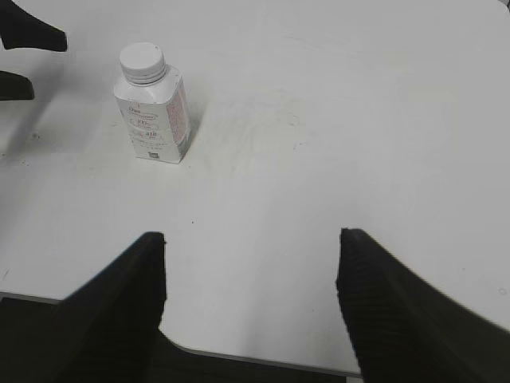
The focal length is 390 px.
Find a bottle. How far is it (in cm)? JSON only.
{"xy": [155, 108], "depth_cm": 36.8}
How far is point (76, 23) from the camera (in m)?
0.601
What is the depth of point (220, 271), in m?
0.360
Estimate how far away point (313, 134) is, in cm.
46.1
